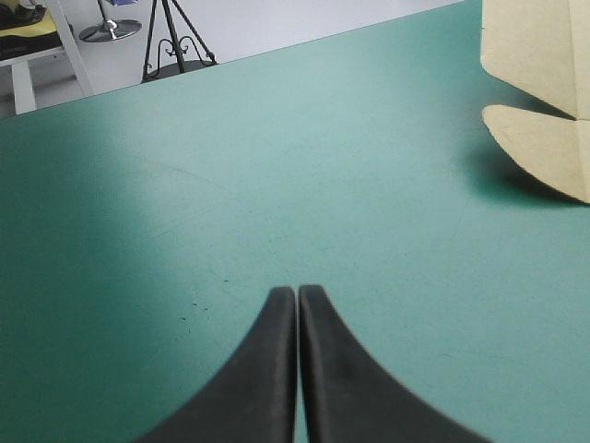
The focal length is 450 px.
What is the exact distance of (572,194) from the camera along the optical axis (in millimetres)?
384

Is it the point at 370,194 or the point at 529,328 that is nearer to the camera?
the point at 529,328

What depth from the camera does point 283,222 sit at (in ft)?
1.32

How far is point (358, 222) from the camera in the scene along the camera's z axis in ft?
1.29

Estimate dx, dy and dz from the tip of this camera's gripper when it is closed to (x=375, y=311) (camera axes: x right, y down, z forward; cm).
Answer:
(5.8, 4.8, 20.1)

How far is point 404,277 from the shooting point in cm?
34.2

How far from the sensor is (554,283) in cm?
32.6

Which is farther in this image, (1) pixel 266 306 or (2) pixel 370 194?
(2) pixel 370 194

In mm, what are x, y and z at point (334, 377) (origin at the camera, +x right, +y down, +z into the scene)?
(7, 29, 75)

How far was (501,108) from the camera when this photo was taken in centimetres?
43.3

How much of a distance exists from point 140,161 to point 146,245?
140 millimetres

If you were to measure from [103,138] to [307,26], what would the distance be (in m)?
2.58

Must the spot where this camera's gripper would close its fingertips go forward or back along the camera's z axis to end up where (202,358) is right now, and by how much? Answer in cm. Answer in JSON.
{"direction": "forward", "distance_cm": 18.5}

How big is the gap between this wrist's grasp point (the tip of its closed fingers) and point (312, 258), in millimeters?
245

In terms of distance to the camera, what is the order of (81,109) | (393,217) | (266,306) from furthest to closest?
1. (81,109)
2. (393,217)
3. (266,306)

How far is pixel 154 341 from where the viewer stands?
31.9cm

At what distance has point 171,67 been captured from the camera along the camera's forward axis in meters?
2.63

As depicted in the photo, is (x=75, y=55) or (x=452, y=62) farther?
(x=75, y=55)

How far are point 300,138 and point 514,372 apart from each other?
1.025 ft

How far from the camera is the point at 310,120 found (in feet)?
1.76

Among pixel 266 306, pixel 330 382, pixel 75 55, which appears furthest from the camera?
pixel 75 55

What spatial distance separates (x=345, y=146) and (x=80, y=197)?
27.5 centimetres

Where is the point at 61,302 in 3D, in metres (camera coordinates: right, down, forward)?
(-0.177, 0.080, 0.354)

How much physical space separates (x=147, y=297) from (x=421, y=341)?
0.20 meters

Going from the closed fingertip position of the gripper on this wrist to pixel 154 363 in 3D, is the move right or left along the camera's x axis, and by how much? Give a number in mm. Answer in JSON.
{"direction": "left", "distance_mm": 92}

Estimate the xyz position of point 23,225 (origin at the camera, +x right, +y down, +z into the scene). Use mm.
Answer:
(-251, 25, 431)

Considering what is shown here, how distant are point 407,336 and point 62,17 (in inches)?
73.67
